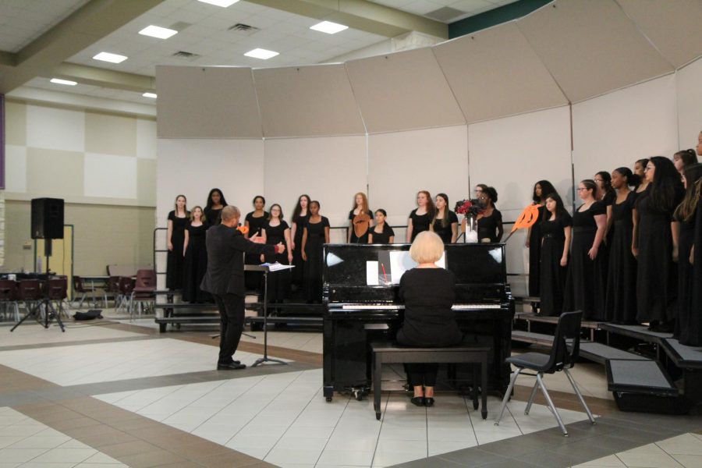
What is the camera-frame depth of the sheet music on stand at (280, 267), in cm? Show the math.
Opposite edges: (265, 267), (294, 265)
Real span across the view: about 26.2 cm
Span in the image = sqrt((294 - 265)^2 + (267 - 265)^2) = 29 px
Focal length: about 660 px
Depth = focal length * real span / span in the image = 660 * 26.2 / 29 = 596.3 cm
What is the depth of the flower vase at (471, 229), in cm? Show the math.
Opposite edges: (469, 215), (472, 243)
Real span across the view: about 29.8 cm
Span in the image = sqrt((472 - 469)^2 + (243 - 215)^2) = 28 px
Depth = focal length * real span / span in the image = 660 * 29.8 / 28 = 702.4 cm
